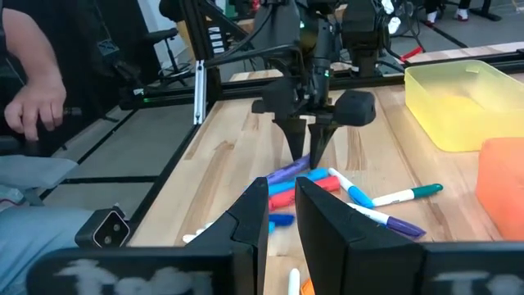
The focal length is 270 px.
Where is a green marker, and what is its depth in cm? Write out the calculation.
Pixel: (421, 192)
Endpoints: (372, 202), (442, 187)
Apparent size = √((442 − 372)² + (202 − 187)²) = 72 px
True size ≈ 8.7 cm
Depth = focal length × true size ÷ apparent size = 270 × 8.7 ÷ 72 = 32.6 cm
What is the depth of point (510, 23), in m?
3.224
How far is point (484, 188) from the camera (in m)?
0.297
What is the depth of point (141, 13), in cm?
337.9
